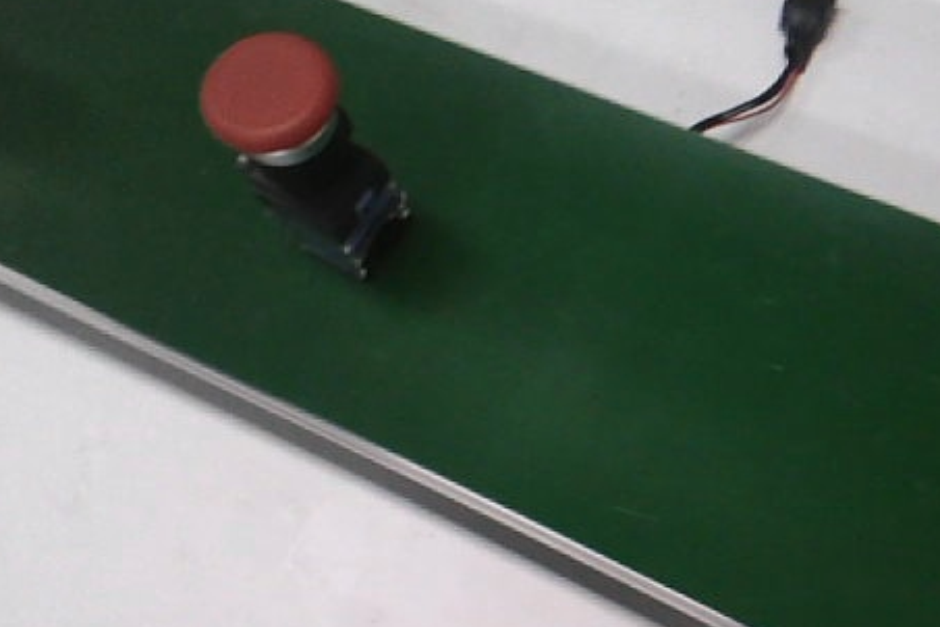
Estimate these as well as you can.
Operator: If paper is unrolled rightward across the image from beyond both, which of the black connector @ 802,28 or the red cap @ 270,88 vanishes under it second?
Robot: the black connector
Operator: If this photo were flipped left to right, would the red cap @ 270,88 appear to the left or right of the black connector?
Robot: right
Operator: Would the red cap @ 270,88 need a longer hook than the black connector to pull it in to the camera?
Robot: no
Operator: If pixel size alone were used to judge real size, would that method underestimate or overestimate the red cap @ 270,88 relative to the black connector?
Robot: overestimate
